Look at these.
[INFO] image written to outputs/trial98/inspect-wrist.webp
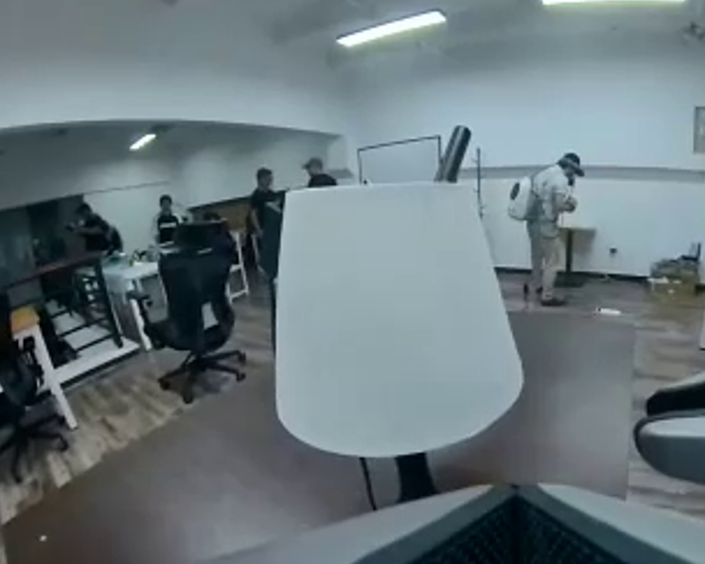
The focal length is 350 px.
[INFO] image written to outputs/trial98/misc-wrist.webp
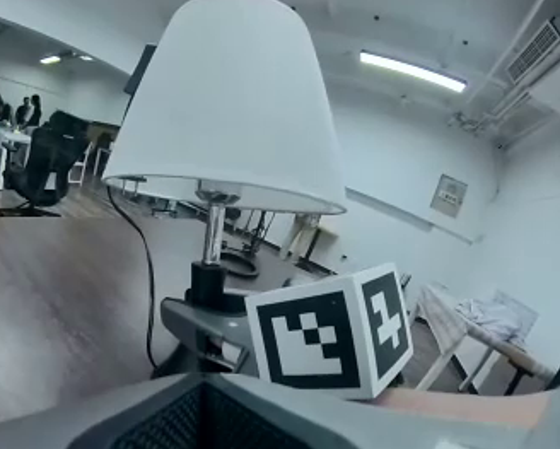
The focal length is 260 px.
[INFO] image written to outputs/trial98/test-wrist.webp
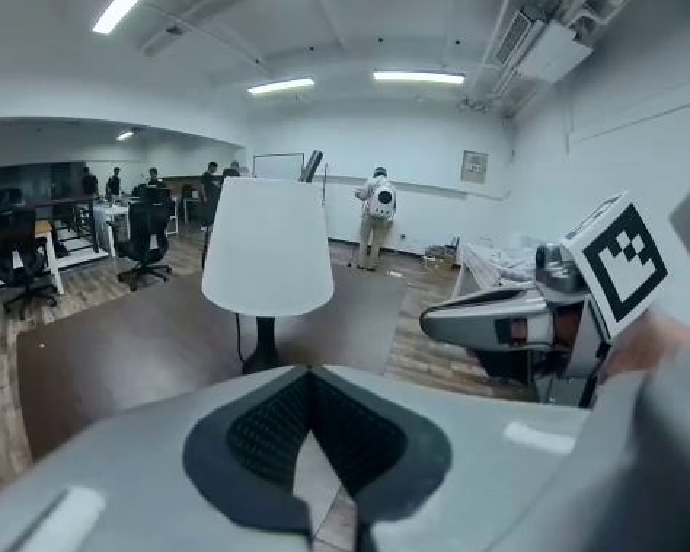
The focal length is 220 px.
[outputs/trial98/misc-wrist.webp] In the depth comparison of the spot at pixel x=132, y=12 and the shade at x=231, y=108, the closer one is the shade at x=231, y=108.
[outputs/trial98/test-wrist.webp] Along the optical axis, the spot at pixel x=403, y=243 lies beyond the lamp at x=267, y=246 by 3.98m.
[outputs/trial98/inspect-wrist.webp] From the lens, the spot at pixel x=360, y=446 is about 0.21m away.
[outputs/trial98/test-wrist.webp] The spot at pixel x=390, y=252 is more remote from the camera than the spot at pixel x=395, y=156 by 0.76m.
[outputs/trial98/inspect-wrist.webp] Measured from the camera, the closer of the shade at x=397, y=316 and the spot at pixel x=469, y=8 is the shade at x=397, y=316.
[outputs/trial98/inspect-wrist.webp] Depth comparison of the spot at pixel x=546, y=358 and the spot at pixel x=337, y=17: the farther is the spot at pixel x=337, y=17.
